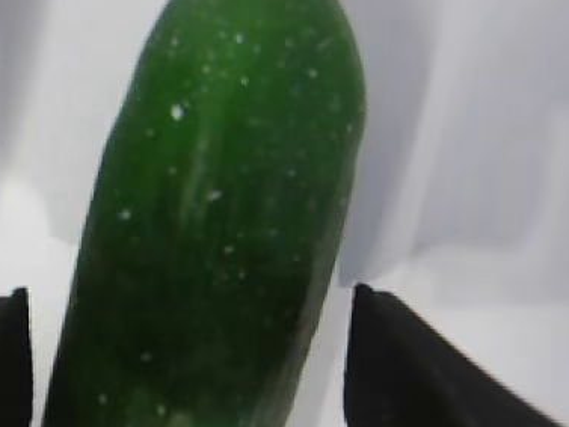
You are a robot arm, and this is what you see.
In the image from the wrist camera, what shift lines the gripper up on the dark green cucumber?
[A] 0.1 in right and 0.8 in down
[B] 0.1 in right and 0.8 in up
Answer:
B
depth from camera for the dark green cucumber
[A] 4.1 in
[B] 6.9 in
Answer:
A
